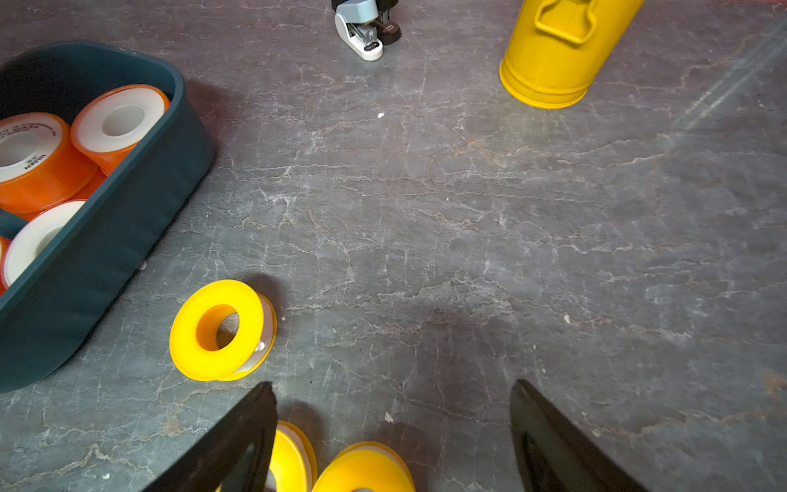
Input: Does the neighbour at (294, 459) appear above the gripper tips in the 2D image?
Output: No
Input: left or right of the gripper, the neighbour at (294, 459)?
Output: Left
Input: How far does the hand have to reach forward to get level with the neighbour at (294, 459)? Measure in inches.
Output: Approximately 0.8 inches
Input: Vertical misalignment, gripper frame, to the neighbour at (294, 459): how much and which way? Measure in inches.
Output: Down by 3.0 inches
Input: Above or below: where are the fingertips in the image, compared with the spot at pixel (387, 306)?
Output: Below
